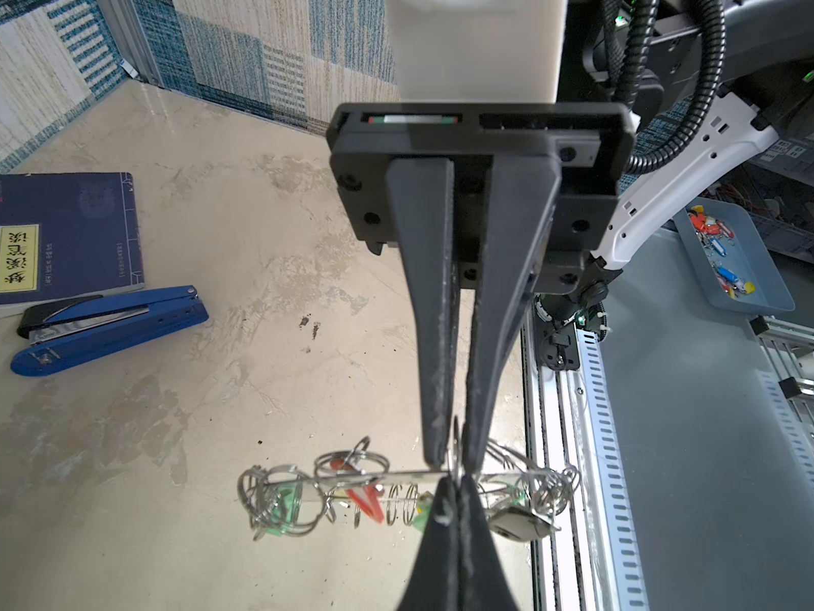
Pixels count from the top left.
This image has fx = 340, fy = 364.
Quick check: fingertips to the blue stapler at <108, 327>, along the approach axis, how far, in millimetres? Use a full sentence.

Projected onto the approach axis, the distance from the fingertips to the blue stapler at <108, 327> comes to 245 millimetres.

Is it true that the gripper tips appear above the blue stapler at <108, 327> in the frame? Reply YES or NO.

NO.

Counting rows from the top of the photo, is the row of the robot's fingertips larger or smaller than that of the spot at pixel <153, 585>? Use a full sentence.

The row number is smaller for the robot's fingertips.

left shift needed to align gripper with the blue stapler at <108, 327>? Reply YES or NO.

YES.

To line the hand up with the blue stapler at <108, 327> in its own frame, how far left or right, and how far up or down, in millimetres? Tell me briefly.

Move the gripper 354 millimetres left and 99 millimetres down.

